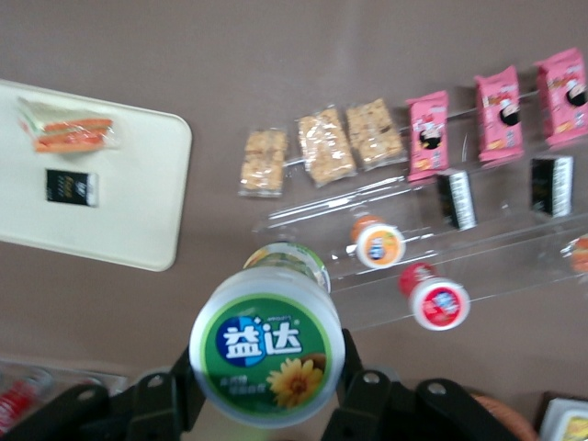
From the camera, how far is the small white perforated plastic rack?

not found

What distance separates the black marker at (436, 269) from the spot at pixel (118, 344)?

not in view

Which is the closer of the two, the green gum or the spot at pixel (143, 233)?

the green gum

For this image, is the spot at pixel (571, 50) less than 43 inches away from the camera? (Y/N)

Y

depth of the spot at pixel (311, 24)

approx. 21.4 inches

